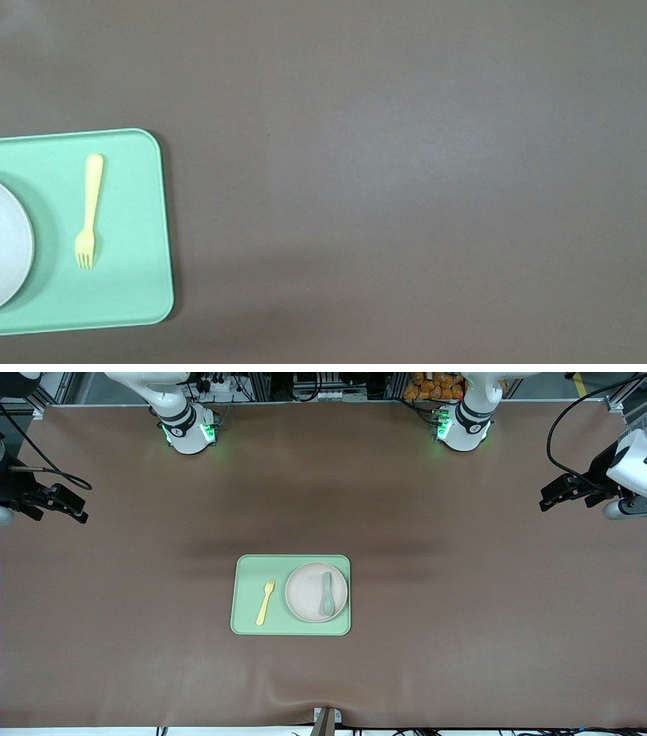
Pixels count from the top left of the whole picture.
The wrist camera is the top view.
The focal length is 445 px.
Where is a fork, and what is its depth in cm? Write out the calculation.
Location: (90, 211)
Opposite edges: (82, 268), (95, 153)
Size in pixels = √((95 - 82)² + (268 - 153)²) = 116 px
True size ≈ 15.8 cm
Depth = focal length · true size / size in pixels = 445 · 15.8 / 116 = 60.6 cm
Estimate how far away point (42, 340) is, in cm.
61.0
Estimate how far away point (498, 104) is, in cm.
59.5
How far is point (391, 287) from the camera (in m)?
0.607
